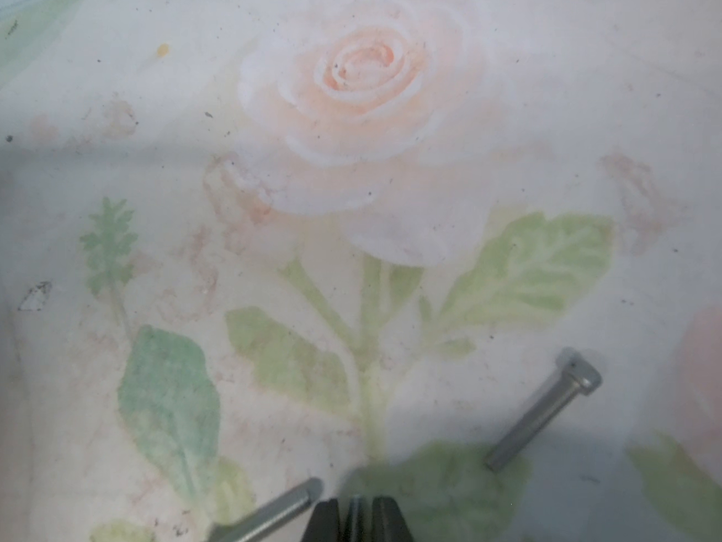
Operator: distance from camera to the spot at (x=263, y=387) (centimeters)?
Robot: approximately 10.9 cm
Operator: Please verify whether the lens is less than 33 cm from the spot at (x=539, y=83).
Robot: yes
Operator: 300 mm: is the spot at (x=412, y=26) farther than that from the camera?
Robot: no
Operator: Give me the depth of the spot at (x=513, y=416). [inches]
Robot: approximately 4.0 in
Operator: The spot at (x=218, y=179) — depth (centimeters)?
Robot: approximately 13.8 cm
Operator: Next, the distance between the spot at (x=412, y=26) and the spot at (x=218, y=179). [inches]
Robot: approximately 3.6 in
